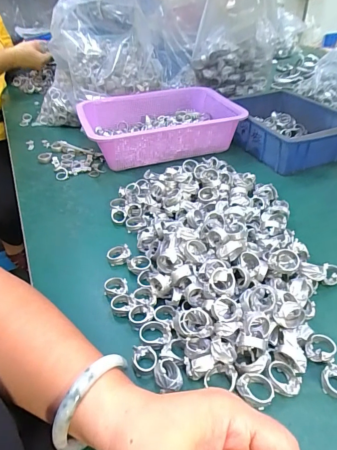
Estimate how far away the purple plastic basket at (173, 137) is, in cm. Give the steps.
Opposite edges: (87, 138), (247, 112)
Physical size ~ 33.2 cm
Size in the image = sqrt((247 - 87)**2 + (138 - 112)**2) = 162 px
Focal length ~ 330 px
Distance = focal length * physical size / size in the image = 330 * 33.2 / 162 = 67.6 cm
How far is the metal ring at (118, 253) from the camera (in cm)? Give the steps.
Opposite edges: (107, 260), (130, 251)
Physical size ~ 3.1 cm
Size in the image = sqrt((130 - 107)**2 + (260 - 251)**2) = 25 px
Distance = focal length * physical size / size in the image = 330 * 3.1 / 25 = 40.9 cm
